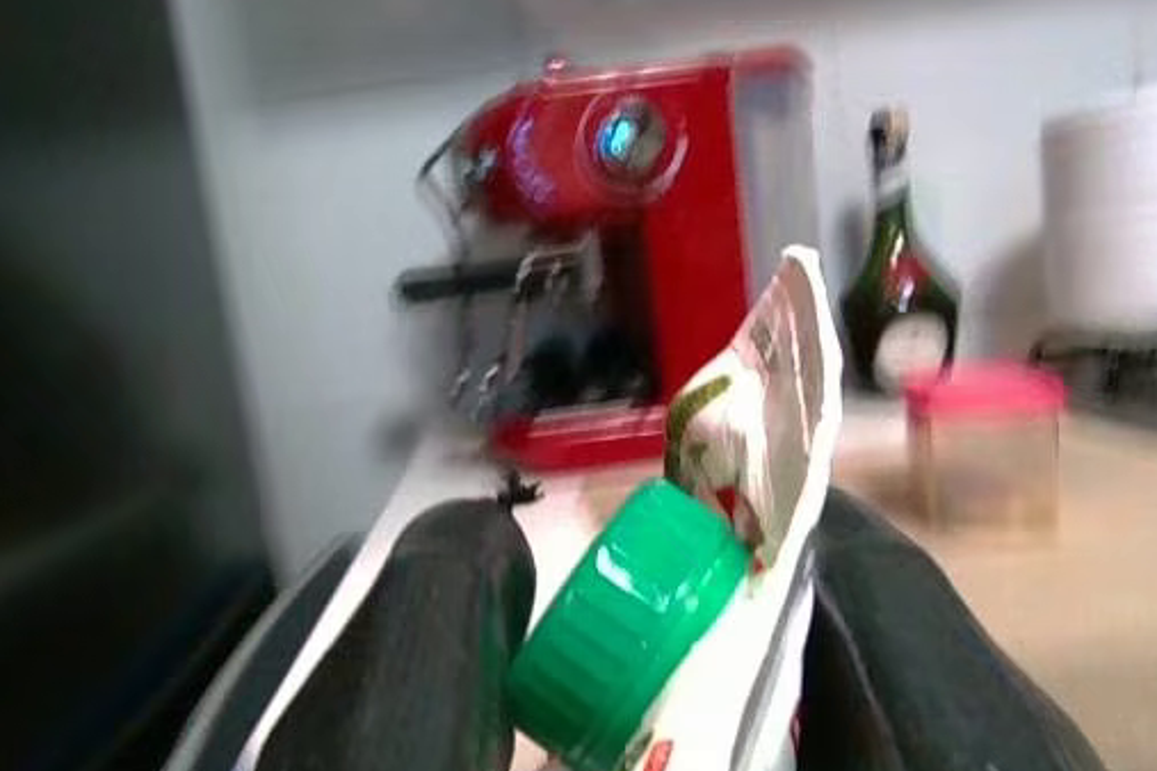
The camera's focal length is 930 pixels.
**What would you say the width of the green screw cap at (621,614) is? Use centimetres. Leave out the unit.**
1.2

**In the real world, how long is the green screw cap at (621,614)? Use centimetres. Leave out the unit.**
2.5

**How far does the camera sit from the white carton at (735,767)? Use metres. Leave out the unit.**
0.067

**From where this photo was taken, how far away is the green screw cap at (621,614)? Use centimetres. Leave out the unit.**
7.8

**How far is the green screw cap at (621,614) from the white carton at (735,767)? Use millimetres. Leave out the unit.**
16

